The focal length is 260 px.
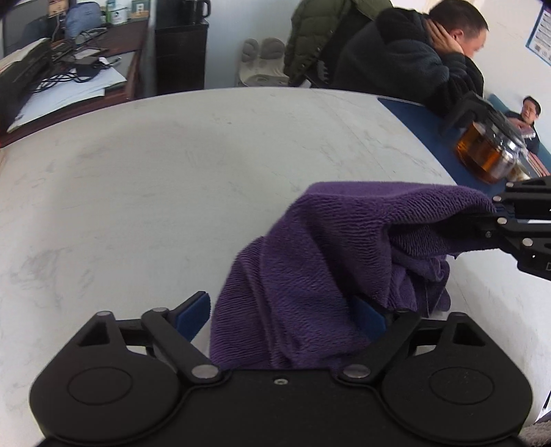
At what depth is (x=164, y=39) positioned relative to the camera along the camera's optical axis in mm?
1024

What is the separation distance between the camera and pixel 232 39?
1.38 metres

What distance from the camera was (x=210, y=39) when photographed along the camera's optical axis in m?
1.32

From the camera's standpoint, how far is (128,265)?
192mm

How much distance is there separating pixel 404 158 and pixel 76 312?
0.45 metres

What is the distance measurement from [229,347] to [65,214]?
22.8cm

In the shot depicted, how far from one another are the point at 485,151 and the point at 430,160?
14.1cm

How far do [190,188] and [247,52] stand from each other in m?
1.77

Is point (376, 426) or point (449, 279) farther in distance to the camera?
point (449, 279)

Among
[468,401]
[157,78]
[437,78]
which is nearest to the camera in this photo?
[468,401]

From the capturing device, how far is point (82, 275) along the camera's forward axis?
175 millimetres

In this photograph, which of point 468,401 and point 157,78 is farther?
point 157,78

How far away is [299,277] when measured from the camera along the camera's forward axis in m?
0.12

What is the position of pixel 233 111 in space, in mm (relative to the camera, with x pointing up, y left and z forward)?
(183, 71, 341)

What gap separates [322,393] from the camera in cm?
5.3

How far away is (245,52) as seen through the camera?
1.48 metres

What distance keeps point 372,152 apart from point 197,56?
1.46 metres

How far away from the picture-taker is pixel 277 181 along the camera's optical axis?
27.5 cm

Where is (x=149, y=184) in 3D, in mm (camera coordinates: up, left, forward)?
(54, 138, 242)

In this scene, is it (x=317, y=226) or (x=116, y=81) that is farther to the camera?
(x=116, y=81)

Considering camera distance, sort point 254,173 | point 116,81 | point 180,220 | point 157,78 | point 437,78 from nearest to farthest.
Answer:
point 180,220
point 254,173
point 116,81
point 437,78
point 157,78

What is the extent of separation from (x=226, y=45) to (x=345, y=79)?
1149 millimetres

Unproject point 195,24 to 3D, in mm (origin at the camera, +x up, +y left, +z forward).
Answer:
(1214, 492, 1038)
